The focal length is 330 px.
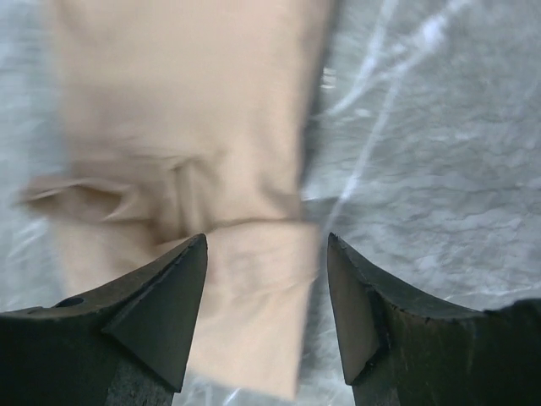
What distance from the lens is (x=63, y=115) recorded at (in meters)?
0.282

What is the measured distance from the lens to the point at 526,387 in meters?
0.034

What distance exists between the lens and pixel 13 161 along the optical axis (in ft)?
1.052

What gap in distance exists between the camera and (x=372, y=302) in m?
0.077

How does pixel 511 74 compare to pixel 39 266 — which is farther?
pixel 39 266

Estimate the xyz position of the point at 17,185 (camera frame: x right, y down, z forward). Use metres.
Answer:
(-0.260, -0.016, 0.329)

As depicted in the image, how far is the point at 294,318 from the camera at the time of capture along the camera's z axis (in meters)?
0.233

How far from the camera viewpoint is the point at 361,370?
0.285ft

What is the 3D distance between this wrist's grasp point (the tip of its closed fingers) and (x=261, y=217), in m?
0.078

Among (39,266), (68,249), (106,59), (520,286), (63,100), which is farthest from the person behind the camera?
(39,266)

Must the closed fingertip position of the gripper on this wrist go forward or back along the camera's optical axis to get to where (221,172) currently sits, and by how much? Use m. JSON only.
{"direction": "forward", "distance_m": 0.071}

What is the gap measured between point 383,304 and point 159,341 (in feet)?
0.199

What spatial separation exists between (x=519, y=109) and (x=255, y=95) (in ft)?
0.482

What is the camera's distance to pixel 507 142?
185 mm

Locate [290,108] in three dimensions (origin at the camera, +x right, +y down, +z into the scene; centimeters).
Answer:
(0.8, -5.4, 19.3)

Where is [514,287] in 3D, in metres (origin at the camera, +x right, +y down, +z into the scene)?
(0.149, 0.054, 0.206)

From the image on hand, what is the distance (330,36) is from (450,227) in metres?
0.139

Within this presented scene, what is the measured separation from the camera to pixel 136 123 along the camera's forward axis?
0.801ft

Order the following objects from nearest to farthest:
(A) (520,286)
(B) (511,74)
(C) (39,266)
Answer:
(B) (511,74), (A) (520,286), (C) (39,266)

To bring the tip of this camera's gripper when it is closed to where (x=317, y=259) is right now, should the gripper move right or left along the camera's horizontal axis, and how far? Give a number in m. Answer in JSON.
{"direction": "right", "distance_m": 0.032}

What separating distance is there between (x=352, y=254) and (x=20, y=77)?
1.073ft

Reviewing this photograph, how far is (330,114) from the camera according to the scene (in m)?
0.212

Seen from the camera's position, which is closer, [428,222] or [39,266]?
[428,222]

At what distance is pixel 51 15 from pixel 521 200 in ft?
1.166

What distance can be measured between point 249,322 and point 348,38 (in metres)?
0.201

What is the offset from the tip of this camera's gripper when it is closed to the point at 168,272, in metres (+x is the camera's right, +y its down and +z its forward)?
(-0.027, 0.003, -0.050)

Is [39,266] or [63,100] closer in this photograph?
[63,100]
